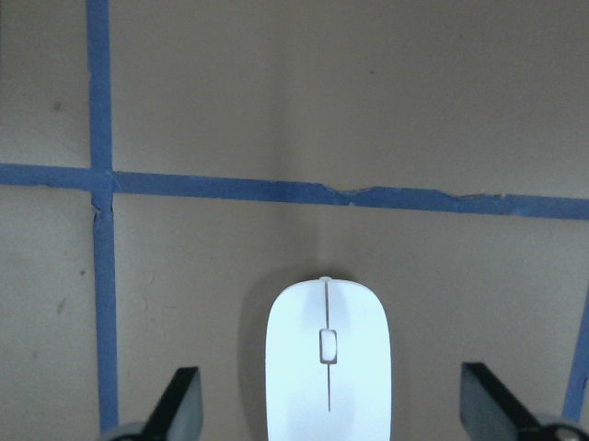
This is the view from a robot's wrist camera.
**How far away does pixel column 246, row 39 sit from the point where this was shot, in centimetres? Use a full sentence.**
Pixel column 246, row 39 lies at roughly 18.6 centimeters from the camera.

**How far back from the lens is pixel column 220, row 232, in centimetres? Use a full sentence.**
The range from the camera to pixel column 220, row 232 is 20.3 centimeters.

**What depth would a depth sensor at the camera report for pixel column 351, row 121, in centimetres? Use a full sentence.**
The image puts pixel column 351, row 121 at a depth of 19.2 centimeters.

**What's the z-distance of pixel column 341, row 243 from the camera, in centimetres? Use a full sentence.**
The range from the camera to pixel column 341, row 243 is 20.3 centimeters.

**Could you work out the distance between pixel column 309, row 325 and pixel column 354, row 70, in centimetres? Use a full sentence.**
Between pixel column 309, row 325 and pixel column 354, row 70, the distance is 11.4 centimeters.

**Range to pixel column 311, row 295, in centimetres? Use a full sentence.**
The z-distance from the camera to pixel column 311, row 295 is 19.1 centimeters.

